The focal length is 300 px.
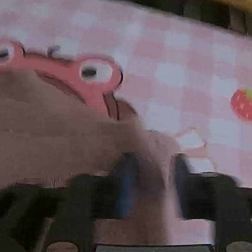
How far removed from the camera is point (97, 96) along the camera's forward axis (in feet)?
0.794

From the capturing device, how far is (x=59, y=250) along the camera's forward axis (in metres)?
0.061

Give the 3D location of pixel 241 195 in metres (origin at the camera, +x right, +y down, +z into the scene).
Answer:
(0.032, 0.021, 0.082)

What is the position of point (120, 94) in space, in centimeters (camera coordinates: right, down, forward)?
(-0.5, -2.5, 24.6)

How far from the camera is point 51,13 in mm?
307

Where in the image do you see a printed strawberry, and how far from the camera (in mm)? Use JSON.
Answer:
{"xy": [249, 104], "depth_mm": 255}

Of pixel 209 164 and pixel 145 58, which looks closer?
pixel 209 164

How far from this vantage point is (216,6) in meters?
0.476

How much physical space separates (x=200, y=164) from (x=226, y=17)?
328 mm

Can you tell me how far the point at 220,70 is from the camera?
27.8cm

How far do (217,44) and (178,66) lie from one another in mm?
65

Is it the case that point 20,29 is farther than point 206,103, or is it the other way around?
point 20,29

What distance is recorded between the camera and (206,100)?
0.252 m

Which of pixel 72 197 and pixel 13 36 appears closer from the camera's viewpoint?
pixel 72 197

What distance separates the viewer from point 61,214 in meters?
0.075

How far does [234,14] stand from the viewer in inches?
17.66

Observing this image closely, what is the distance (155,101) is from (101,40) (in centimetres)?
8.8

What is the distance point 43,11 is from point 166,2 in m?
0.243
